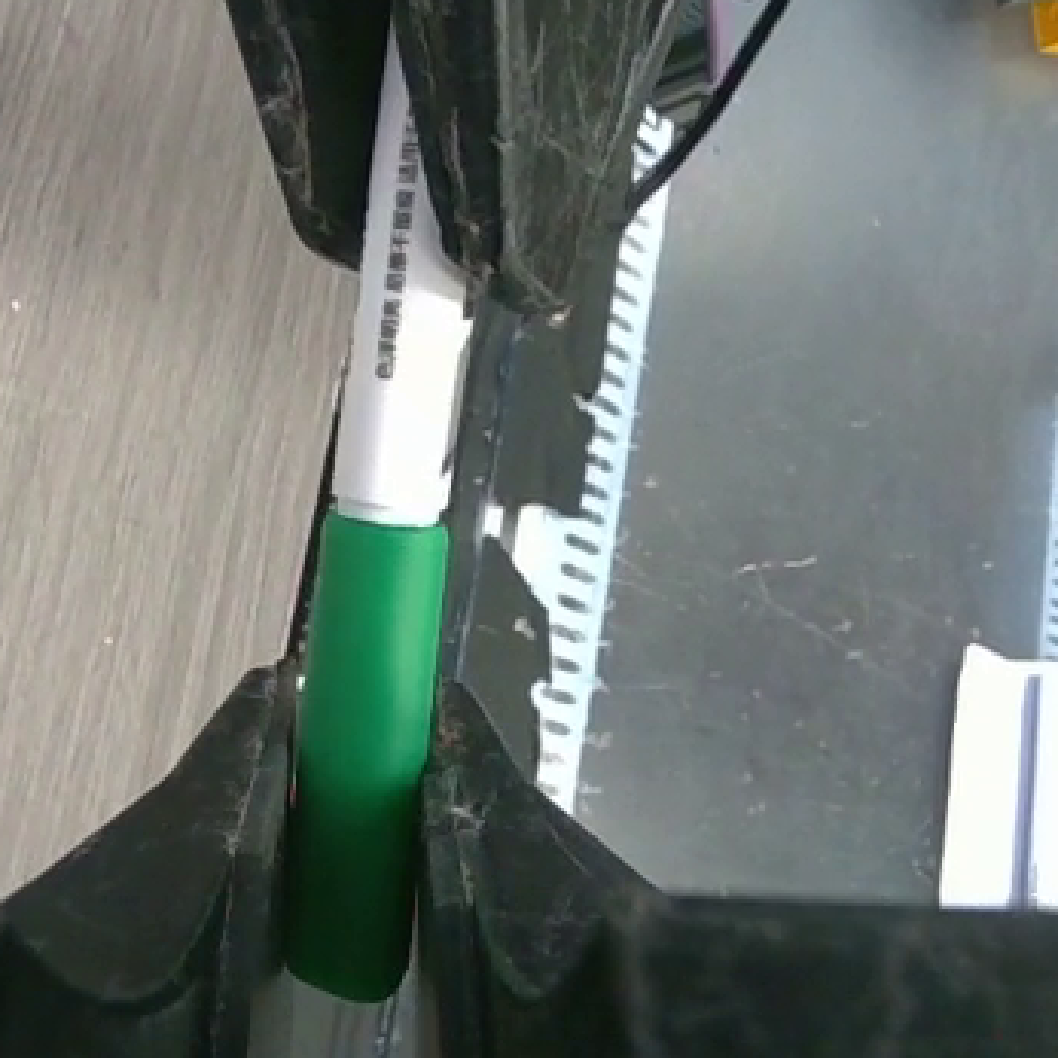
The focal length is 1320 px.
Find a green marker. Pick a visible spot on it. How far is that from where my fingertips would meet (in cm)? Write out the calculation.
Where the fingertips would meet: at (345, 694), depth ≈ 14.9 cm
Green marker: at (382, 559), depth ≈ 10.9 cm
Forward = object depth - fingertip depth = 10.9 - 14.9 = -4.0 cm
Right of the fingertips ≈ 0.4 cm
Down from the fingertips ≈ -1.6 cm
Straight-line distance = √(forward² + right² + down²) = √((-4.0)² + 0.4² + (-1.6)²) = 4.3 cm
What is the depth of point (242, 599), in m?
0.39
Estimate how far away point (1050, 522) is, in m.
0.71
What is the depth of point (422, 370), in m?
0.11
